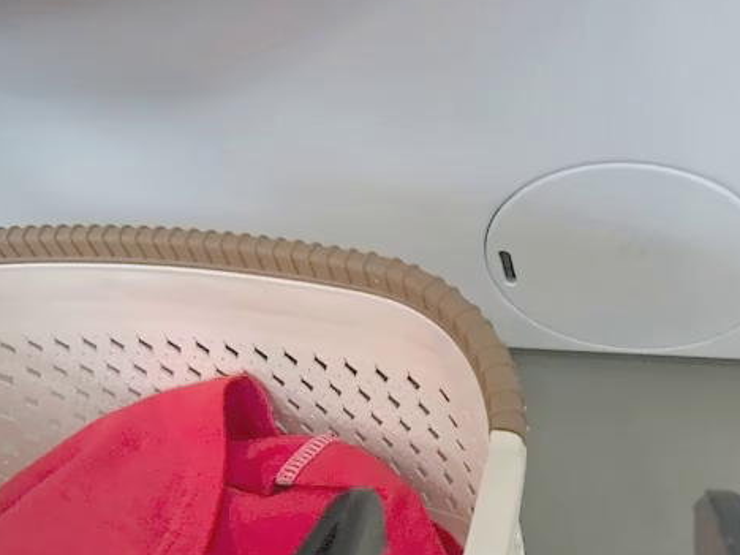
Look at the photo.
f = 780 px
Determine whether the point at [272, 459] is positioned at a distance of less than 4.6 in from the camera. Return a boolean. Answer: False
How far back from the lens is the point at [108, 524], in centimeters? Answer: 28.1 cm
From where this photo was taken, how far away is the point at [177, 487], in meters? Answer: 0.283 m
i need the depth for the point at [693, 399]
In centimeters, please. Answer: 38.6 cm
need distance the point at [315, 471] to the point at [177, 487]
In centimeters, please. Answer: 4.8 cm
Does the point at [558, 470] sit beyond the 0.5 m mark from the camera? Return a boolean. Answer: False
